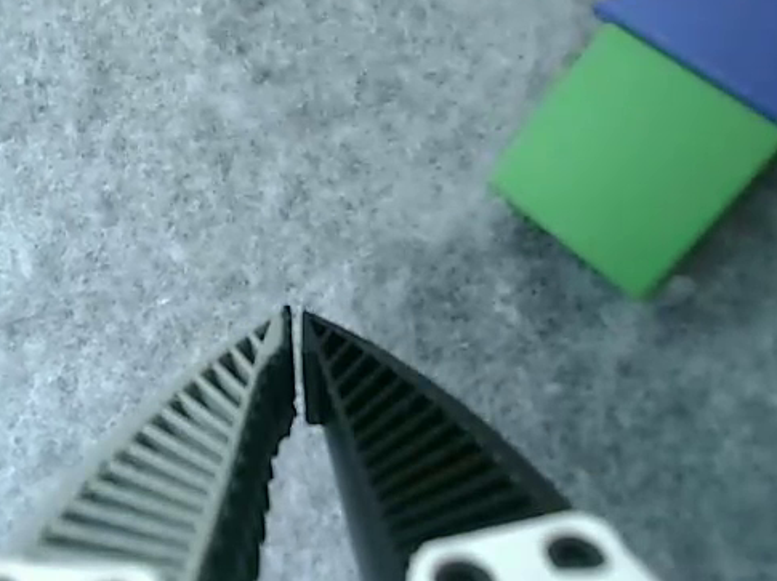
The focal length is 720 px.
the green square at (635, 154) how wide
approximately 3.5 centimeters
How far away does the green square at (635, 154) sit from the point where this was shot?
approximately 12.5 centimeters
